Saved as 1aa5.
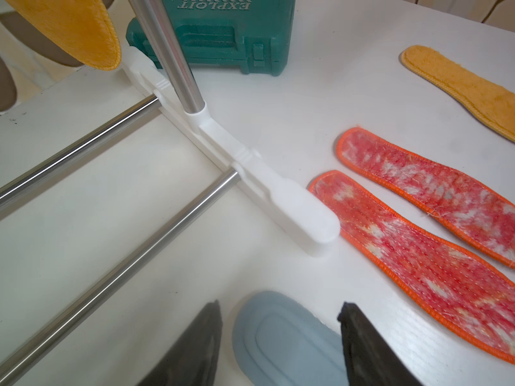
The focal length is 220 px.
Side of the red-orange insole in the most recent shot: right.
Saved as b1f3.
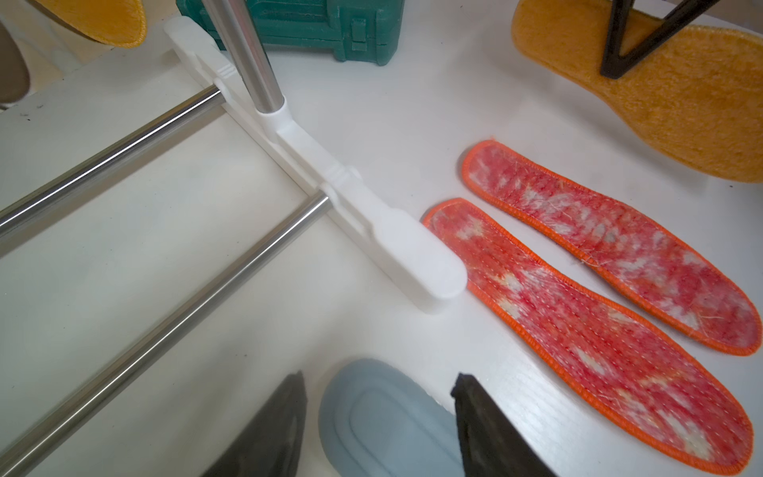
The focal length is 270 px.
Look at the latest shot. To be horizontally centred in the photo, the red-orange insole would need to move left.
